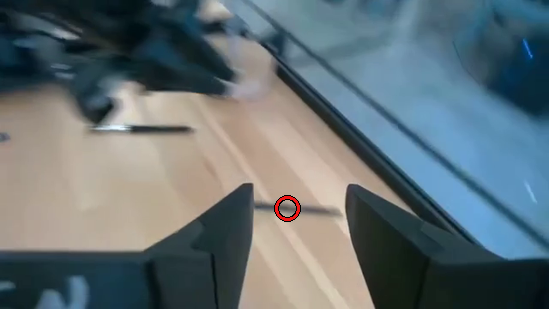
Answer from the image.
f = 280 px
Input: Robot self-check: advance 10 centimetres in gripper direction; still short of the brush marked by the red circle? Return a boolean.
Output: True
